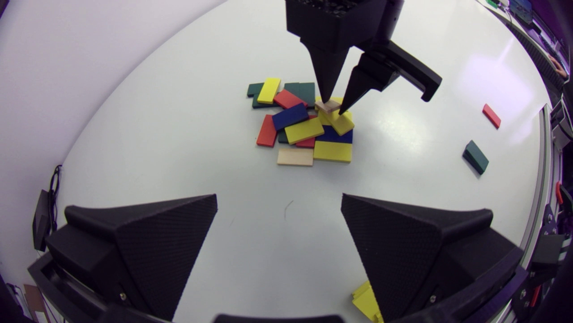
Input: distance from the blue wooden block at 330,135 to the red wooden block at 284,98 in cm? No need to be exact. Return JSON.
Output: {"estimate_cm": 8}
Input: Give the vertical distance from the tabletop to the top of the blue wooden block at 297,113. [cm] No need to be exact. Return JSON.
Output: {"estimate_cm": 2}
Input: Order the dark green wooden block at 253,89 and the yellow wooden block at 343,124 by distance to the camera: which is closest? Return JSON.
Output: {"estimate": "yellow wooden block"}
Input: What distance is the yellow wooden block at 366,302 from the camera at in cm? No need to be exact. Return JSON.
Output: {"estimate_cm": 13}
